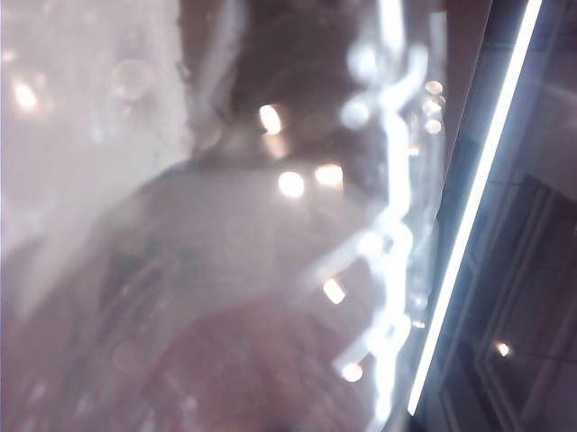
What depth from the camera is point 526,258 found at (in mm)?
2434

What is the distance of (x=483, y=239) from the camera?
8.157ft

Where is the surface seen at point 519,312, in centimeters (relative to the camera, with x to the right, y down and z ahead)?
(137.8, 59.9, 251.3)

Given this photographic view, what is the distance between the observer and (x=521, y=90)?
6.826ft

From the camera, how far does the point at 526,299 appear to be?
2479 mm

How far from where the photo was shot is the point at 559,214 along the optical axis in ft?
7.53

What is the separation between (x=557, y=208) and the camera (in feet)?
7.53

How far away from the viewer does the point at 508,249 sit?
2492 mm

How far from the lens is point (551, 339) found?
7.799 feet

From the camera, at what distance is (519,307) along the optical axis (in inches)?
98.74
